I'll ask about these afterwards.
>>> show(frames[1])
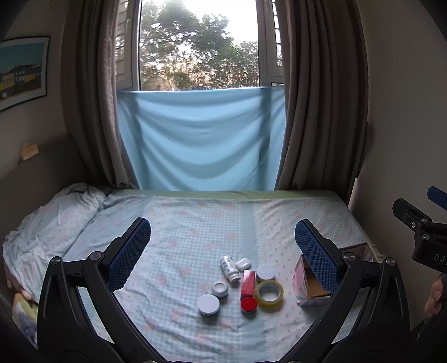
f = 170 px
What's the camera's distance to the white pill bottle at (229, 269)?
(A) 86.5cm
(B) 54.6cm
(B)
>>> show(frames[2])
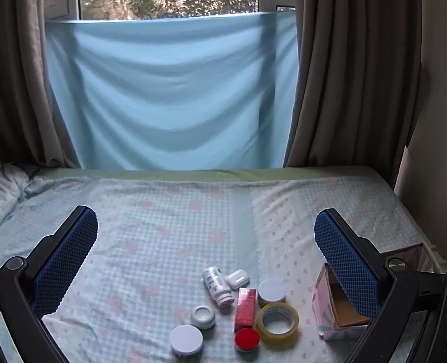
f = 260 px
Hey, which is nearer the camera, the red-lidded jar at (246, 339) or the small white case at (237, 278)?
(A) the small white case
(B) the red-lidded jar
(B)
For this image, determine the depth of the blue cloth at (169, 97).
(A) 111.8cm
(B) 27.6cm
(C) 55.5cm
(A)
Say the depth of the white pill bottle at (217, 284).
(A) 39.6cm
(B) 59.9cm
(B)
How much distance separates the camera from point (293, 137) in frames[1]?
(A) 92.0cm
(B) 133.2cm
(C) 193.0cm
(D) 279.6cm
(A)
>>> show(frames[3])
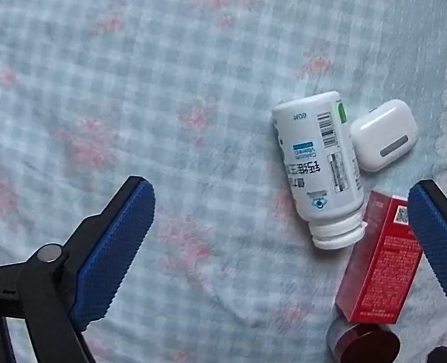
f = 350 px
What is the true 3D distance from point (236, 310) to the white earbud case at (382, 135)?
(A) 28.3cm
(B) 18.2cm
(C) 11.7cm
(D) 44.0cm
(B)
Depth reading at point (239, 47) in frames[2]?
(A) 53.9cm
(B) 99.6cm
(B)
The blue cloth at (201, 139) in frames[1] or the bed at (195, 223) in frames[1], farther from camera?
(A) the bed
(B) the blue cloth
(B)
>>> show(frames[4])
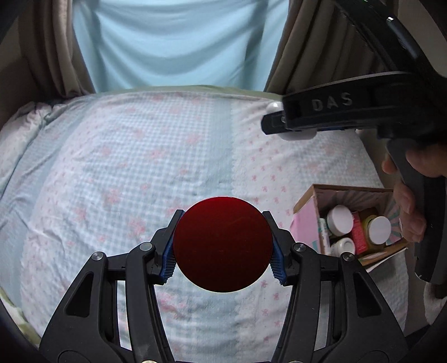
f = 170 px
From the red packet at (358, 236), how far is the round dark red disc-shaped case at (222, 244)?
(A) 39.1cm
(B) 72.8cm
(A)
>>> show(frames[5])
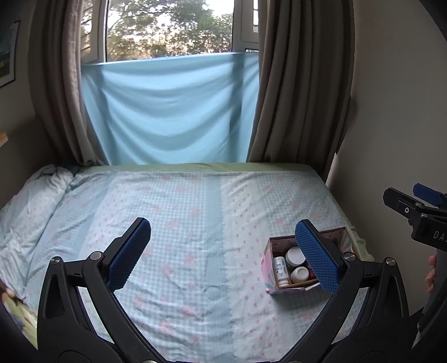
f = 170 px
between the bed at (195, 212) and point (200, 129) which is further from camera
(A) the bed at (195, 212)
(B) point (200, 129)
(B)
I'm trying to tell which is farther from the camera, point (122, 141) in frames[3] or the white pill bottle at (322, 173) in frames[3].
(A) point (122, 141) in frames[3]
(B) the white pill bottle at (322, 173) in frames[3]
(A)
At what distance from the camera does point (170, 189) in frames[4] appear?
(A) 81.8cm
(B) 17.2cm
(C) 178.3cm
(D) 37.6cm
(D)
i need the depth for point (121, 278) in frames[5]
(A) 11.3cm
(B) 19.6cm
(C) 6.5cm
(C)
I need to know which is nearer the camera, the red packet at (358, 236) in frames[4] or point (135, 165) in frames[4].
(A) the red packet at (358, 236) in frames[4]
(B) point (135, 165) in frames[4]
(A)
